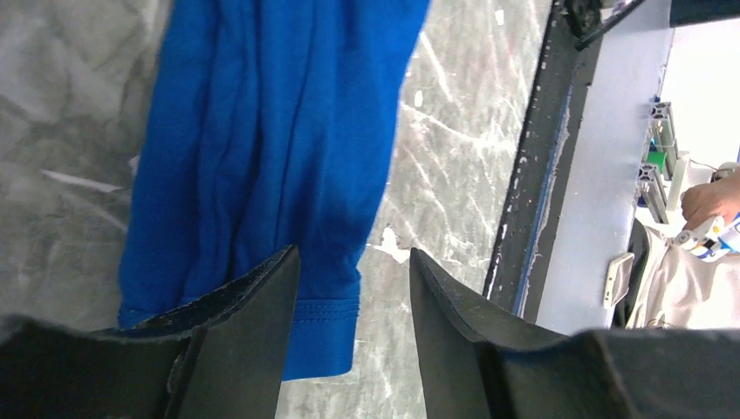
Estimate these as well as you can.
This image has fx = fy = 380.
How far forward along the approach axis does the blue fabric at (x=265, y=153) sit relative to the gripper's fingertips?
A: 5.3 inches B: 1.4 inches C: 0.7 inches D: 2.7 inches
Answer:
C
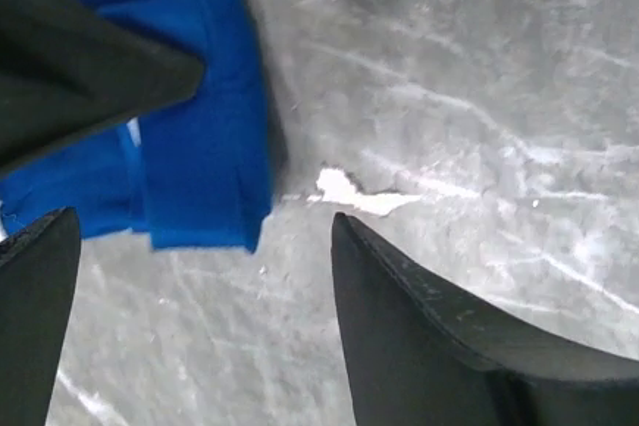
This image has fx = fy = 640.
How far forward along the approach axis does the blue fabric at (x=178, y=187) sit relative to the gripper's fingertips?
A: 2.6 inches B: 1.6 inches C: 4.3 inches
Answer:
B
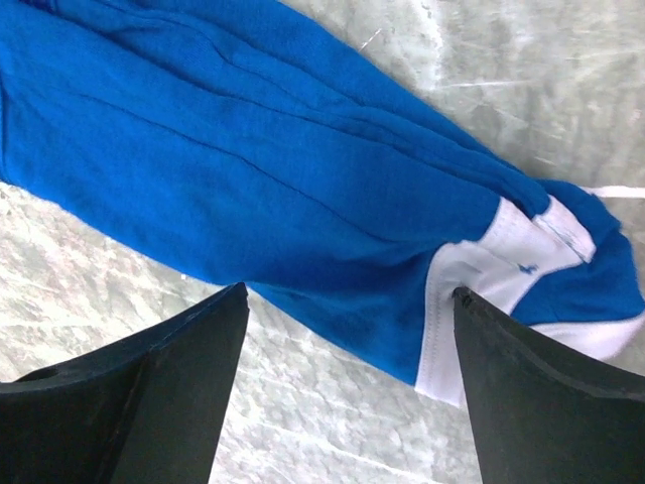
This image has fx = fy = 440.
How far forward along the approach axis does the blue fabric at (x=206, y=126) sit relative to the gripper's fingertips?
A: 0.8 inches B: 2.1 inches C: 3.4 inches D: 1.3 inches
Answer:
D
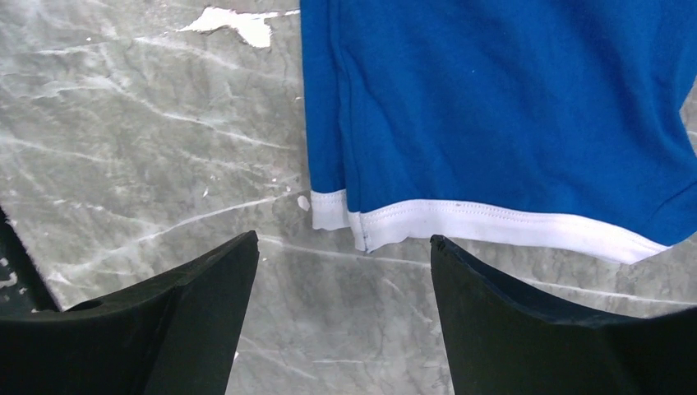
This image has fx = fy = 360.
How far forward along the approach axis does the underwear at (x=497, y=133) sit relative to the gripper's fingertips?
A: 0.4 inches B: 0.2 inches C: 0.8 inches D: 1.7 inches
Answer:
D
